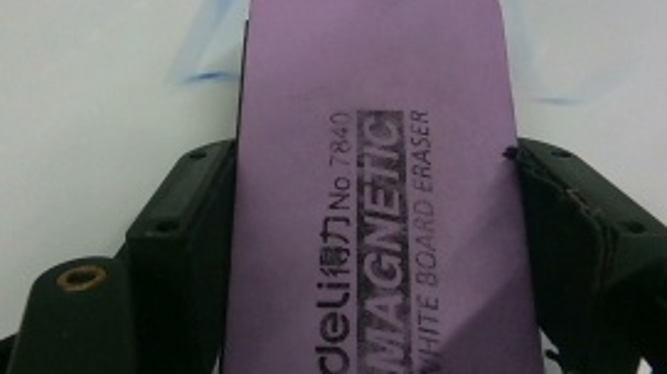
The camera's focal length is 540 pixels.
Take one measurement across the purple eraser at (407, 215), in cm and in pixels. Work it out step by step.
Physical size ~ 4.4 cm
Opposite edges: (237, 215), (520, 215)
Size in pixels = 520 - 237 = 283 px
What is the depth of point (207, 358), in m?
0.075
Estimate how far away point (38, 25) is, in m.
0.146
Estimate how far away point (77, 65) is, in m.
0.141
